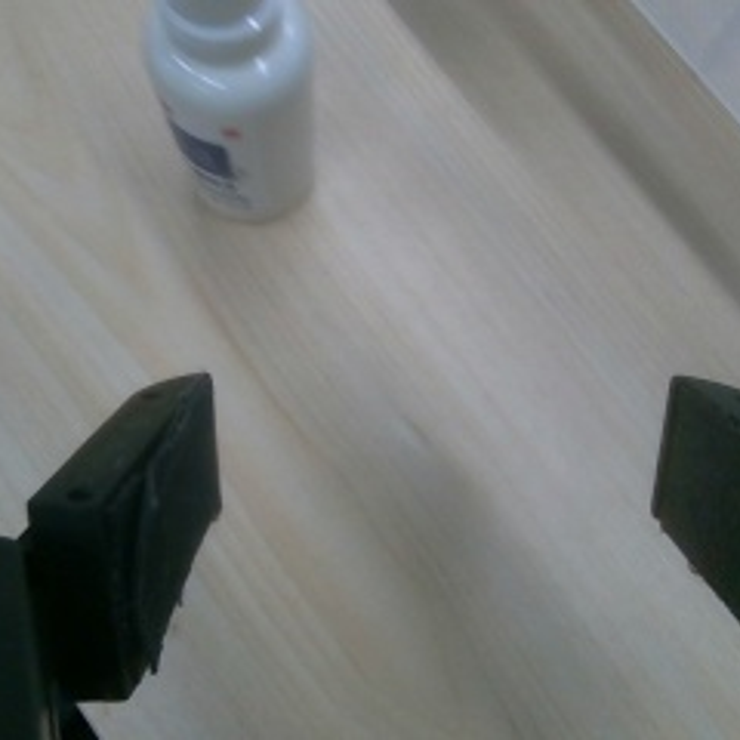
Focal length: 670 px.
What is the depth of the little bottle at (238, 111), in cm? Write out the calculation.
Physical size ≈ 2.7 cm
Edge pixels: (164, 111), (309, 111)
Size in pixels = 309 - 164 = 145 px
Distance = focal length × physical size / size in pixels = 670 × 2.7 / 145 = 12.5 cm
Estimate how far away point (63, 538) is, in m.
0.065
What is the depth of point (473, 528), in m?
0.155
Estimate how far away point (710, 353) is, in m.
0.168
